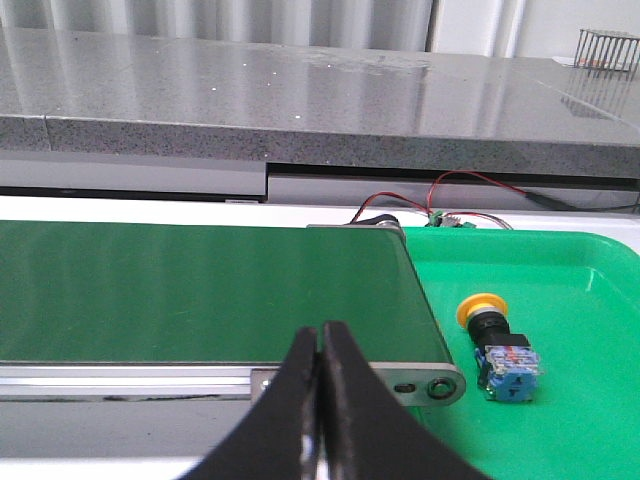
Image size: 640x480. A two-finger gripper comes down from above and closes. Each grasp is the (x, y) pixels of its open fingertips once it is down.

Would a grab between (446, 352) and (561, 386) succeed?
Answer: Yes

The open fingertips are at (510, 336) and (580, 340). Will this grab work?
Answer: No

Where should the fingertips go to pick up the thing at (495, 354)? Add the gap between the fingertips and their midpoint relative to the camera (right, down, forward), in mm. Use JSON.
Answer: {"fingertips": [[492, 400], [513, 324]], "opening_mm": 90, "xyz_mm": [135, 94, 357]}

